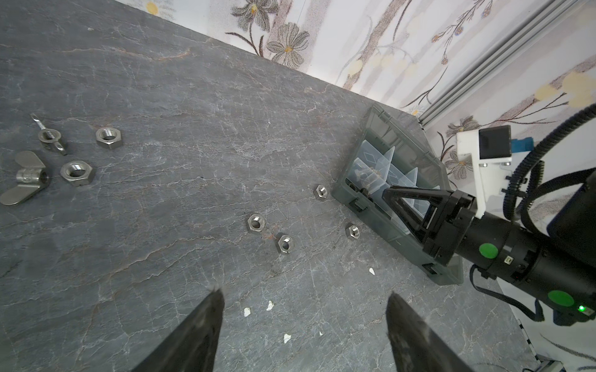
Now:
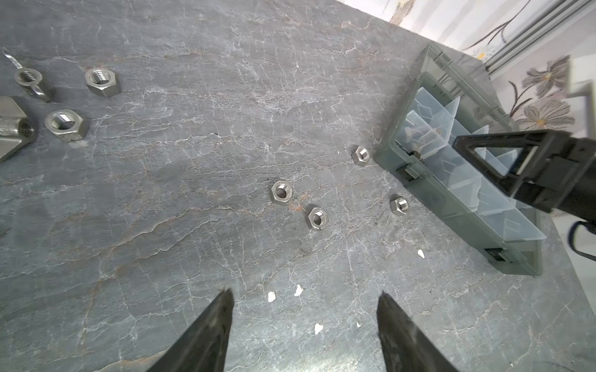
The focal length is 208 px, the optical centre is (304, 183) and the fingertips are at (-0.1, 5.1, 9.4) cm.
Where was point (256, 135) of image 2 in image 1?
[235, 177]
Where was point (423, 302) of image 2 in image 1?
[375, 312]
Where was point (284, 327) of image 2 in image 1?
[257, 338]
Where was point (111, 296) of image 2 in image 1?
[108, 316]
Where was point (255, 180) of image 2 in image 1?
[234, 214]
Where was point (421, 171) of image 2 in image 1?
[367, 204]
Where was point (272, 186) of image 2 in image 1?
[248, 219]
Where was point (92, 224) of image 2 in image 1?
[94, 255]
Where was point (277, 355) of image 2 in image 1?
[252, 363]
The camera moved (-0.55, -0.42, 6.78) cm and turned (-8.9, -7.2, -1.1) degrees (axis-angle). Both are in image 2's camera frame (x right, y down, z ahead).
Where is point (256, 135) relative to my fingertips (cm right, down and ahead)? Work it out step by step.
Same point in image 1: (235, 177)
Lens distortion: small
Corrected for the turn = (235, 177) rotated by (8.9, 7.2, 1.1) degrees = (263, 144)
Disparity in y = 144 - 135 = 9 px, too small to triangulate
Estimated depth ≈ 26.4 cm
Right of the camera ≈ -6.2 cm
Down from the camera ≈ -5.8 cm
Offset = (right, down, depth) - fingertips = (-6.2, -5.8, 26.4) - (-0.1, 5.1, 9.4) = (-6.1, -10.9, 17.0) cm
Would the fingertips close on that exact spot? no
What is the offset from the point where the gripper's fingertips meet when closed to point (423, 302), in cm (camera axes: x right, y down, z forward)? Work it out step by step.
Same point in image 1: (375, 312)
Lens distortion: small
Corrected for the turn = (375, 312) rotated by (8.9, 7.2, 1.1) degrees = (396, 277)
Disparity in x = 396 - 423 = -27 px
Pixels from centre = 396 - 304 = 92 px
Depth = (focal length · move right - pixels from centre · move ahead) / disparity = (208 · (-0.55) - 92 · 6.78) / (-27) = (-114.4 - 623.76) / (-27) = -738.16 / (-27) = 27.3 cm
Right of the camera ≈ 15.6 cm
Down from the camera ≈ 14.6 cm
Offset = (right, down, depth) - fingertips = (15.6, 14.6, 27.3) - (-0.1, 5.1, 9.4) = (15.7, 9.5, 17.9) cm
Would the fingertips close on that exact spot? no
